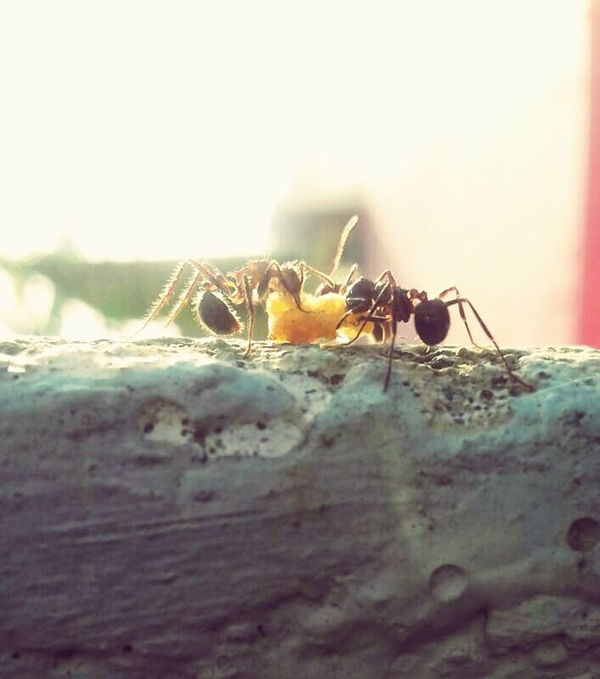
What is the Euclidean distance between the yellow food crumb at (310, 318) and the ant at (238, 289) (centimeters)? 0.5 cm.
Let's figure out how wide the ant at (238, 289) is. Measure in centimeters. 0.4 cm.
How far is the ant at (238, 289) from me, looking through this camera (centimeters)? 5.6 cm.
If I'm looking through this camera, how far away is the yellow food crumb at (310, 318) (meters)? 0.054 m.
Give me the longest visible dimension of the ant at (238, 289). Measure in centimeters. 1.0 cm.
